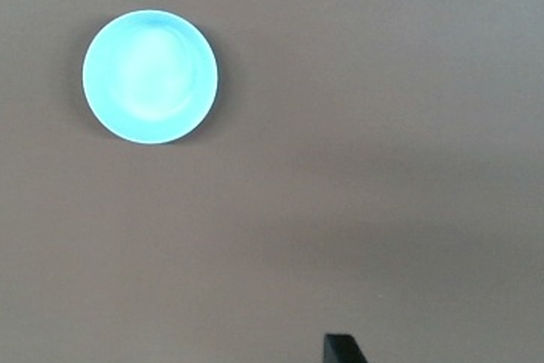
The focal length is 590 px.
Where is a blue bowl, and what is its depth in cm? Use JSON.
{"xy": [148, 79], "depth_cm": 56.1}
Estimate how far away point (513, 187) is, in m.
0.585
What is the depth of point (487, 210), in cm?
59.0
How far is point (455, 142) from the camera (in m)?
0.575
